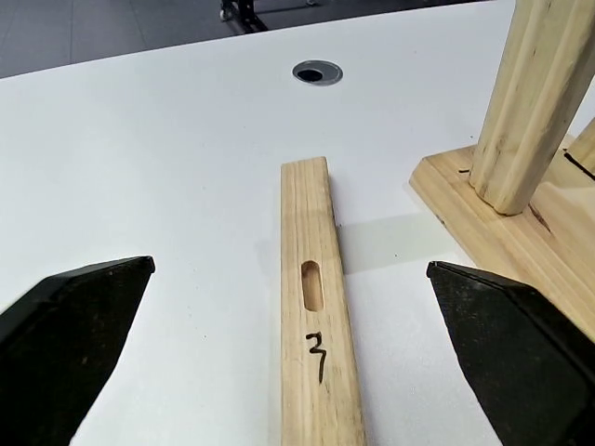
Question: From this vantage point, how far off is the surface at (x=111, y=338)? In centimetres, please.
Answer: 7.5

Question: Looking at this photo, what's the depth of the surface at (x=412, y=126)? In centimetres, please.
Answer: 27.5

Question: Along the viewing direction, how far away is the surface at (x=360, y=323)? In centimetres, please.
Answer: 16.8

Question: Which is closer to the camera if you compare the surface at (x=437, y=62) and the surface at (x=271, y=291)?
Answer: surface at (x=271, y=291)

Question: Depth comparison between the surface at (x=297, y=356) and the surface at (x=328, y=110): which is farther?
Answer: surface at (x=328, y=110)

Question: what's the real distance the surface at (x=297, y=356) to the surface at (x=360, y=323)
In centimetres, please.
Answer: 4.8

